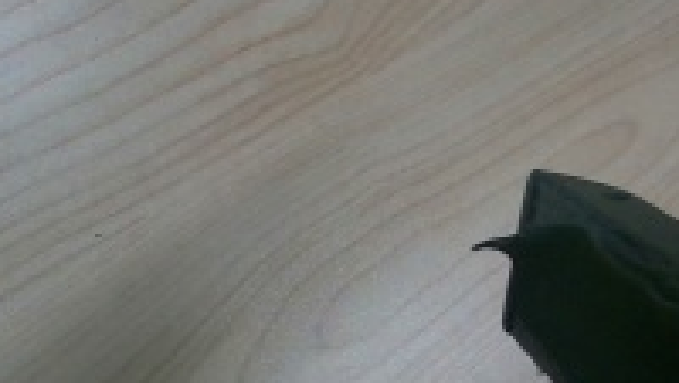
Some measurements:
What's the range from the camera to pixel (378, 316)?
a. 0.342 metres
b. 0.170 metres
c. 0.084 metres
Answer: b
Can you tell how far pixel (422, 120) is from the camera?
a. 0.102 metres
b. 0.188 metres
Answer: b
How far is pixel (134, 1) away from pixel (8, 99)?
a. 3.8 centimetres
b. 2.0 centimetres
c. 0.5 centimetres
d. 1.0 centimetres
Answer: a
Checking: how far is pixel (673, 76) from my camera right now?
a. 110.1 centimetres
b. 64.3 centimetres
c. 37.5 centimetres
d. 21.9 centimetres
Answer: d
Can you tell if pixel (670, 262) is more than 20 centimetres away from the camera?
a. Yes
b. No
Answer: b
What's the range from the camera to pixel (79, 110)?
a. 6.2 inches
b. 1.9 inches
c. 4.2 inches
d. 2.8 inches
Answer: a
